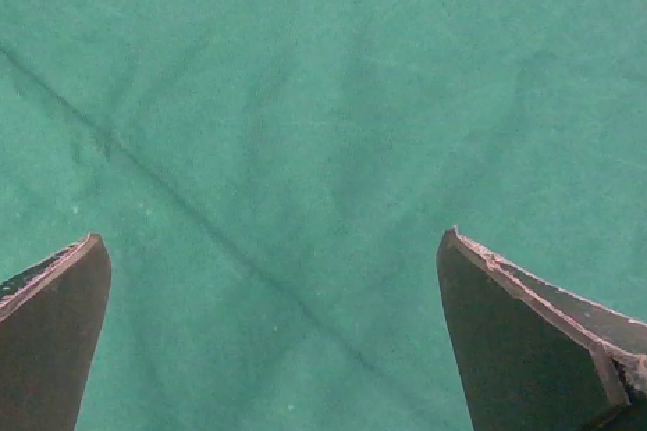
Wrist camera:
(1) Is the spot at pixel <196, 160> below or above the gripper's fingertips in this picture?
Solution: Above
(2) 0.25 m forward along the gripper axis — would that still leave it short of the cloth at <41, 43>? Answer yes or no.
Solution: No
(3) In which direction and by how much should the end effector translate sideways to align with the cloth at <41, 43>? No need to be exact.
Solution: Left 11 cm
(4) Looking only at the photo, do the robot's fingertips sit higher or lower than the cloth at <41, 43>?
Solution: Lower
